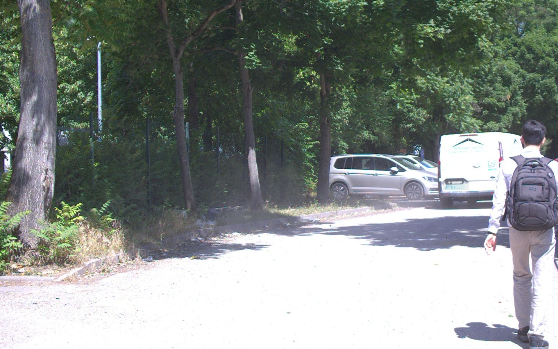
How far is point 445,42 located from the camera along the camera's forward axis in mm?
26387

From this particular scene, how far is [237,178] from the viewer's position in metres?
24.8

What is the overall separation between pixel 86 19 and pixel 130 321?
19.8 ft

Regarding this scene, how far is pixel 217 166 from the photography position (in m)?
23.0

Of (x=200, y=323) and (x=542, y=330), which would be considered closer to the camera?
(x=542, y=330)

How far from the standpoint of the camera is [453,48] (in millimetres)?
26355

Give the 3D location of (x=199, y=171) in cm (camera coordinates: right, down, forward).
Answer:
(-169, 2, 2165)

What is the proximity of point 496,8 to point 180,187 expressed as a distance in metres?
9.76

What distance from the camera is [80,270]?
12.4 meters

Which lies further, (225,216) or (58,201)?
(225,216)

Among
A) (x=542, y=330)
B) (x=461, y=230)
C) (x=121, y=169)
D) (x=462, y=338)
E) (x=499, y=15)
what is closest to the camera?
(x=542, y=330)

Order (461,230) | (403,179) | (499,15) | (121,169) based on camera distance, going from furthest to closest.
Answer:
(403,179), (499,15), (461,230), (121,169)

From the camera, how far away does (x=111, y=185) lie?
15905mm

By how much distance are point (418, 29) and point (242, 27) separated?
4.63 meters

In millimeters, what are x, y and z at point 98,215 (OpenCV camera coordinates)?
(-2481, 607, 13829)

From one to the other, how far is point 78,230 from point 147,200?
547cm

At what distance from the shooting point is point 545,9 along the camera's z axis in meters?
67.8

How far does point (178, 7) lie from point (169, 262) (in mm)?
7922

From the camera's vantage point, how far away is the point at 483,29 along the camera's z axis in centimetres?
2561

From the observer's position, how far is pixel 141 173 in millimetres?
17625

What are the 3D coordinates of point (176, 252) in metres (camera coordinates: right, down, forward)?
(-1.55, 1.24, 15.36)

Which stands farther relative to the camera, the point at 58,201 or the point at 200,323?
the point at 58,201

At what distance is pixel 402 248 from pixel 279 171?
610 inches
